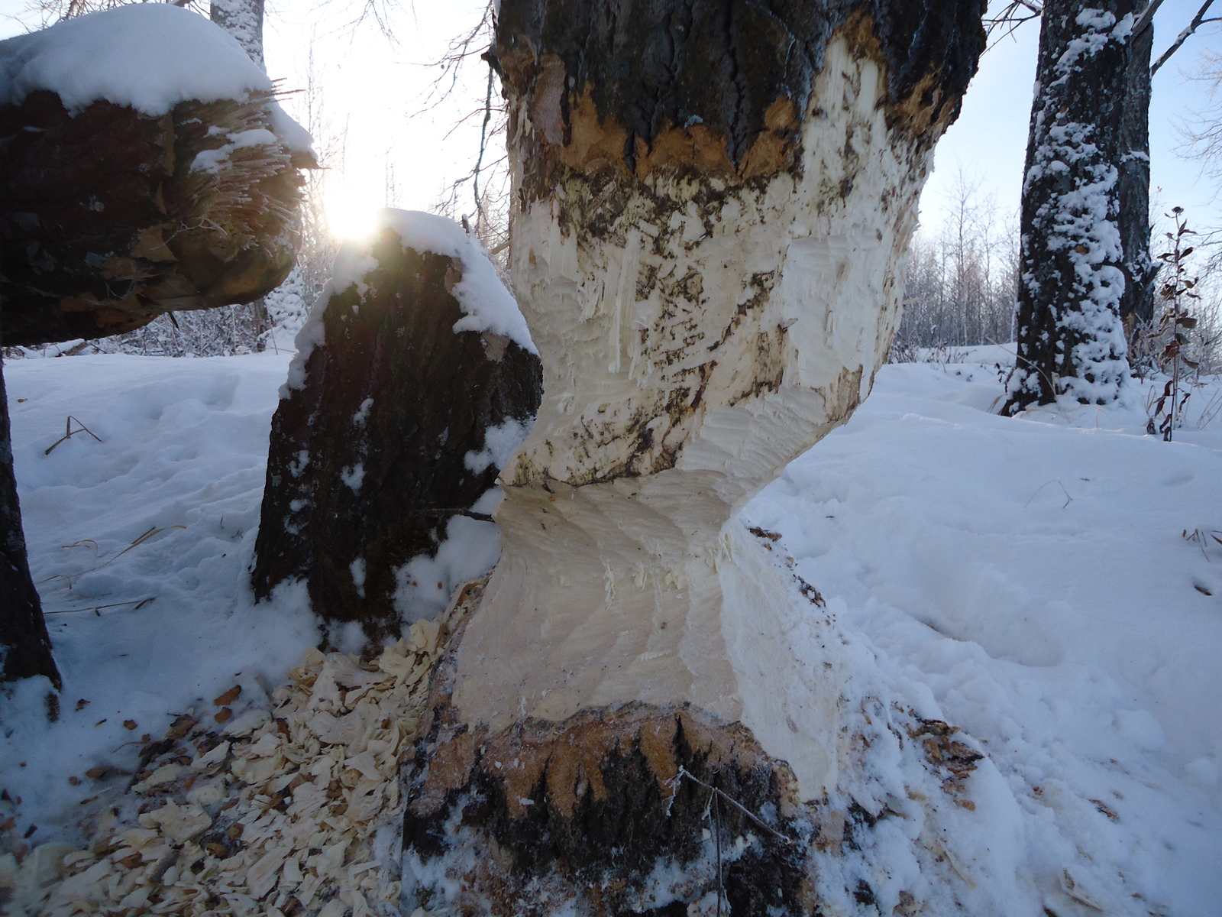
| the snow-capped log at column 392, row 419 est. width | 33 centimeters |
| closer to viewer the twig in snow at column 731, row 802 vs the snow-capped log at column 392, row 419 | the twig in snow |
